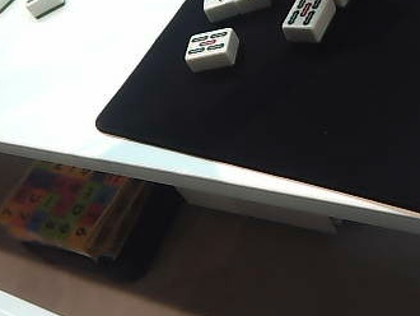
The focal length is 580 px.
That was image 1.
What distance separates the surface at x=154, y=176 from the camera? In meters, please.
I'd estimate 0.52 m.
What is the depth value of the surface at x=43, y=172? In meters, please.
Estimated at 1.57 m.
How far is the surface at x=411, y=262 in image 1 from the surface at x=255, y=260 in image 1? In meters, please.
About 0.35 m apart.
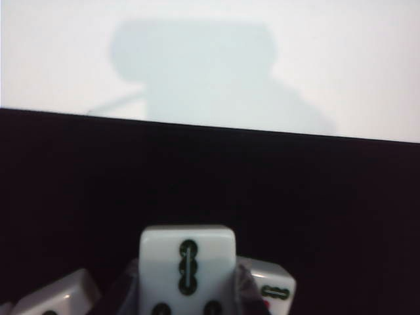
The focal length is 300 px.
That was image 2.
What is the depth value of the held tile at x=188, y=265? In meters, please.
Roughly 0.10 m.
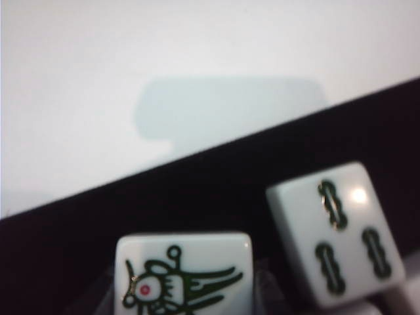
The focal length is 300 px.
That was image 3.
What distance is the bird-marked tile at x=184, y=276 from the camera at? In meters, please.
0.10 m or so.
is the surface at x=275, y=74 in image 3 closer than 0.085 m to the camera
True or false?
false
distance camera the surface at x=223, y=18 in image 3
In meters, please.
I'd say 0.14 m.
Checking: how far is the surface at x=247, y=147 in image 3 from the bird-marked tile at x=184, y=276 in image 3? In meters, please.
roughly 0.06 m
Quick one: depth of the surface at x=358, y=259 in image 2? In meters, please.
0.20 m or so.
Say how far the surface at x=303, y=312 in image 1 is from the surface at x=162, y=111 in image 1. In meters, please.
~0.79 m
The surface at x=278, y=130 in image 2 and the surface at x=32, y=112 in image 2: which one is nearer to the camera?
The surface at x=32, y=112 in image 2 is closer.
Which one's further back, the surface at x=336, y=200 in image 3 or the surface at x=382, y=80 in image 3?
Farther: the surface at x=382, y=80 in image 3
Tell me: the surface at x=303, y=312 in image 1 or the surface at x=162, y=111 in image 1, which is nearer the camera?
The surface at x=162, y=111 in image 1 is closer to the camera.
